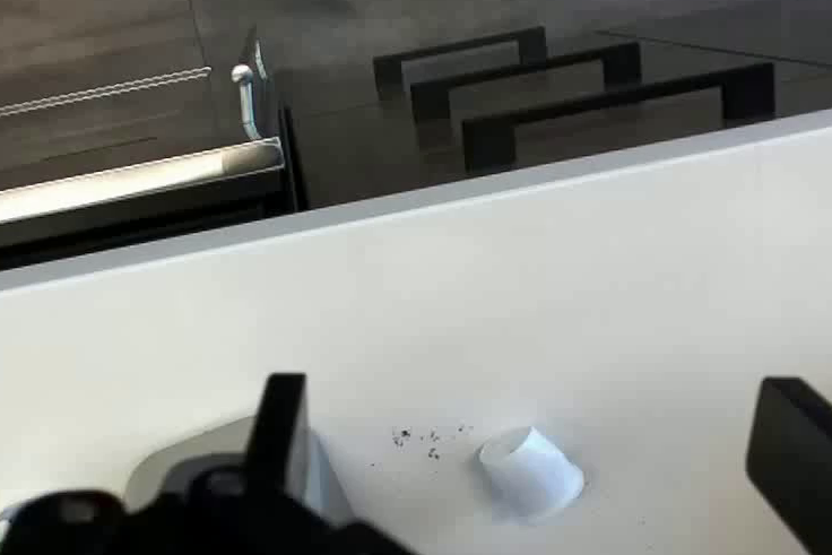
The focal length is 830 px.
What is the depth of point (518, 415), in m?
0.508
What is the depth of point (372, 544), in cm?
9.5
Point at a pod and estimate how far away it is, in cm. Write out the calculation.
Position in the image: (530, 475)
Edges: (507, 431), (550, 514)
Span in the image = √((550 - 507)² + (514 - 431)²) = 93 px
True span ≈ 5.6 cm
Distance = focal length × true span / span in the image = 830 × 5.6 / 93 = 50.0 cm
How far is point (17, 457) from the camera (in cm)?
47.7
